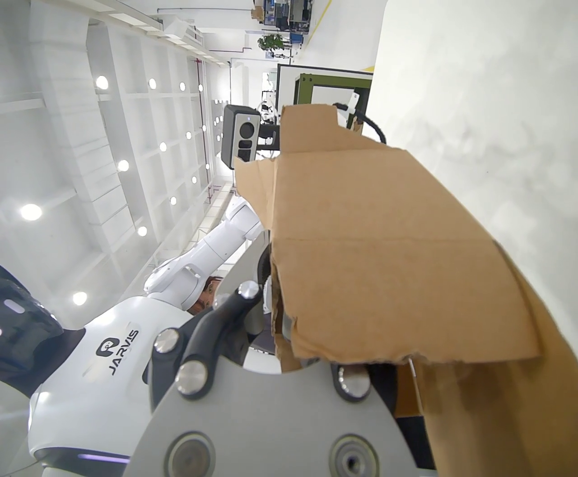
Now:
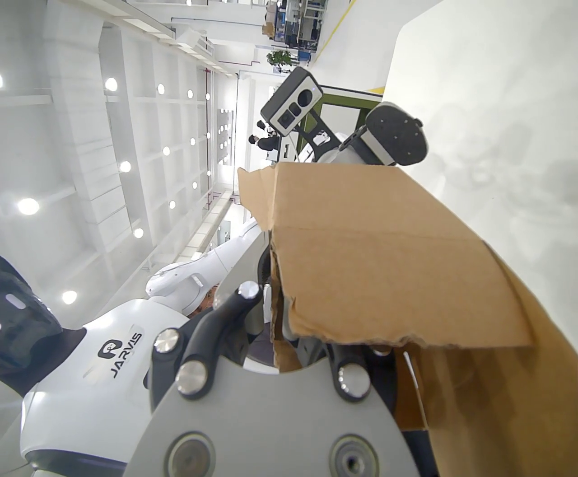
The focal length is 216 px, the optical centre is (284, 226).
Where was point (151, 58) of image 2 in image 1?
[140, 53]
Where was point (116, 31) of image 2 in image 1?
[102, 28]
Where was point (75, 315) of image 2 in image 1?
[86, 316]
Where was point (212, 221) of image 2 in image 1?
[214, 214]
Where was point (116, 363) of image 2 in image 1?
[114, 360]
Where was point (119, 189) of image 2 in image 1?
[119, 188]
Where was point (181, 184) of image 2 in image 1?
[180, 180]
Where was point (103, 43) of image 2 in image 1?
[90, 41]
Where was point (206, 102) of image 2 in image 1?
[199, 93]
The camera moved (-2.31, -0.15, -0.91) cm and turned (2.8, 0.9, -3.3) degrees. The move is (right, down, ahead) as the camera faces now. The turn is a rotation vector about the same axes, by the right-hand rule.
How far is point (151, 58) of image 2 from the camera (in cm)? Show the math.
Match in image 1: (140, 53)
Lens distortion: too large to triangulate
Estimated depth: about 451.4 cm
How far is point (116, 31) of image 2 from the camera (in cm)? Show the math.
Match in image 1: (102, 28)
Lens distortion: too large to triangulate
Estimated depth: about 360.4 cm
